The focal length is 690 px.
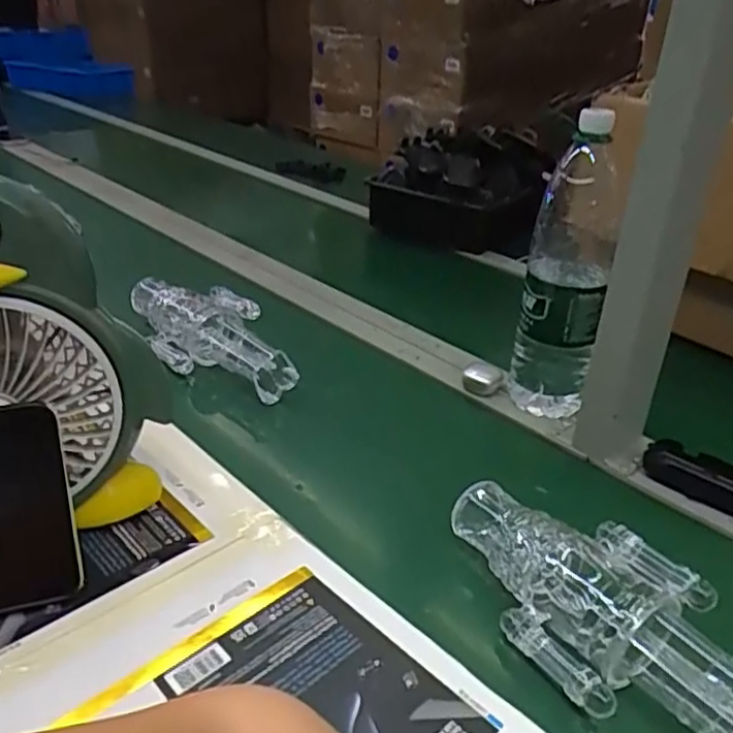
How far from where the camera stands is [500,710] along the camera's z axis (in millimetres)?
457

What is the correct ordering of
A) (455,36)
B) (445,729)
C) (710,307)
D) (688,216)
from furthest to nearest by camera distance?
(455,36), (710,307), (688,216), (445,729)

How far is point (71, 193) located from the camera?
5.611 feet

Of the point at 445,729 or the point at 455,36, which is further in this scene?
the point at 455,36

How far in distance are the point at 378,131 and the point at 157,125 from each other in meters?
0.88

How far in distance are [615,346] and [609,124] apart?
20.5cm

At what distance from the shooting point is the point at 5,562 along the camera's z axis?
747mm

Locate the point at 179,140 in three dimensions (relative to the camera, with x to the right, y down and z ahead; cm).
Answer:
(-59.4, -71.6, 220.0)

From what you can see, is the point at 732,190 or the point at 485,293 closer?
the point at 732,190

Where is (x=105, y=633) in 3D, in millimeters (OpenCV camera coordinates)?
(-190, 195, 506)

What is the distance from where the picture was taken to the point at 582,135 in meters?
0.65

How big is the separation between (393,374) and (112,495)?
0.46m

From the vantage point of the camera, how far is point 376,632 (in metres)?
0.51

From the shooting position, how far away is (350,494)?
1.06 meters

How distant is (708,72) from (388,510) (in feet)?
2.39

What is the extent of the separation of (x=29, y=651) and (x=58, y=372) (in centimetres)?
20.8

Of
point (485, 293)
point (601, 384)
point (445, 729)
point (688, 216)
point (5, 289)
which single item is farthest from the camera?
point (485, 293)

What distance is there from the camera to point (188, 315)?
888 millimetres

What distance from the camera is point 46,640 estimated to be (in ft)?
1.64

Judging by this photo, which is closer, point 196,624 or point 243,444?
point 196,624

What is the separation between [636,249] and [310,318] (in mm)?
483

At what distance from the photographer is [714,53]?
20.62 inches

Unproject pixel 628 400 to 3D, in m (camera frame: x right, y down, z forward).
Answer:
(0.259, 0.033, 0.686)
